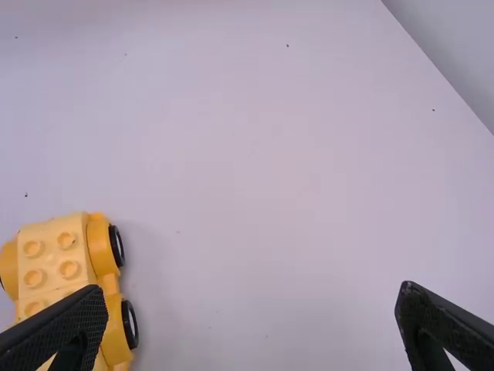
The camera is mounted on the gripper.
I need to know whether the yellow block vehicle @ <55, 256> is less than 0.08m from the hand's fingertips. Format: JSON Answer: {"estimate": false}
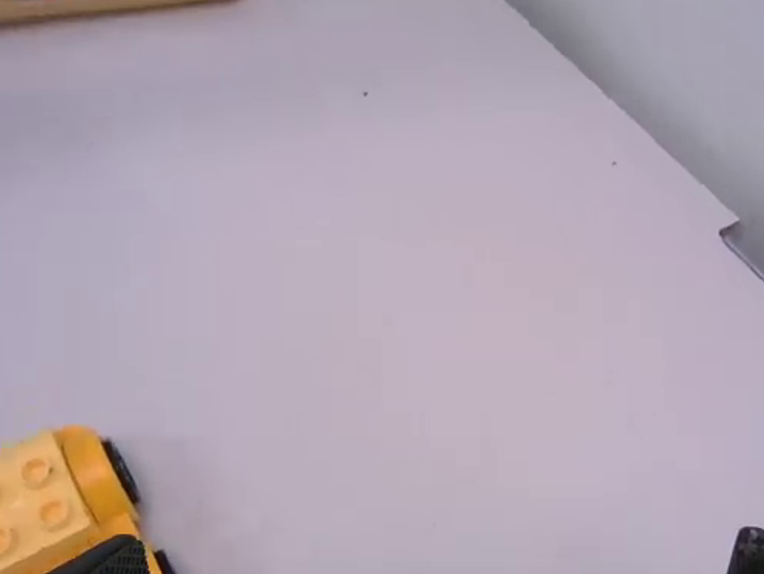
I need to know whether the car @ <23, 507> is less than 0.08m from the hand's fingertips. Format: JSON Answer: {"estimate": false}
